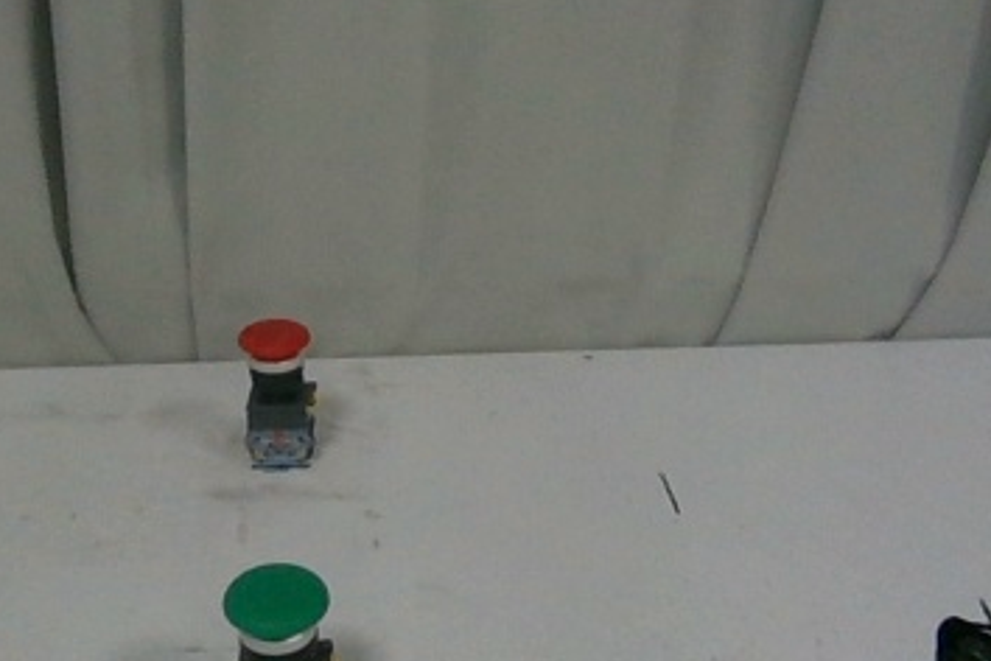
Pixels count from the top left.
Against the red button located at x=270, y=343, is the green button located at x=275, y=603 down or up in the picture?
down
Is the green button located at x=275, y=603 more than 2 cm wide?
yes
To reach where the red button located at x=270, y=343 sits, must the green button located at x=275, y=603 move closer to the camera or farther from the camera?
farther
To sit in the horizontal centre of the image, should the green button located at x=275, y=603 move right or left?
right
In this wrist photo, which way must the red button located at x=270, y=343 be shifted sideways to sit at the horizontal centre?
right
